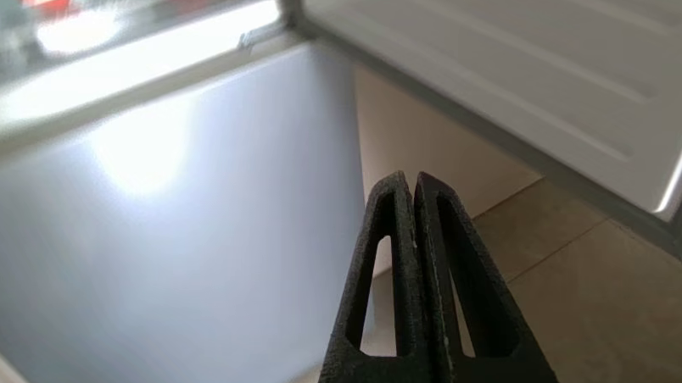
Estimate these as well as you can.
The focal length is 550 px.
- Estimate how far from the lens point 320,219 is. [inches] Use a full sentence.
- Looking through the camera, point 320,219 is about 38.3 in away.
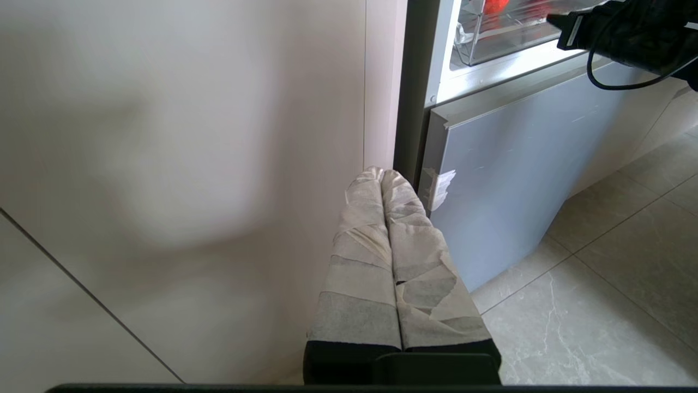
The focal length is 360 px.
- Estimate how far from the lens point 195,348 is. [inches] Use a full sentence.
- Looking through the camera, point 195,348 is about 25.8 in away.
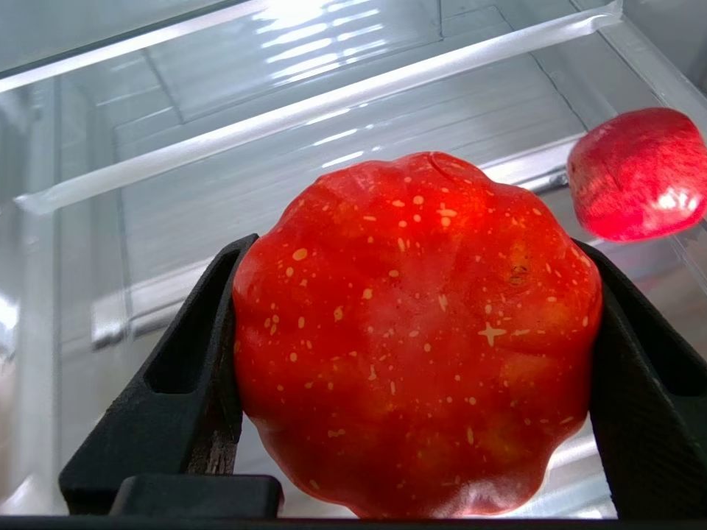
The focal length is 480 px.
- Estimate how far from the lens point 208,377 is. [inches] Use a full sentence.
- Looking through the camera, point 208,377 is about 3.0 in away.
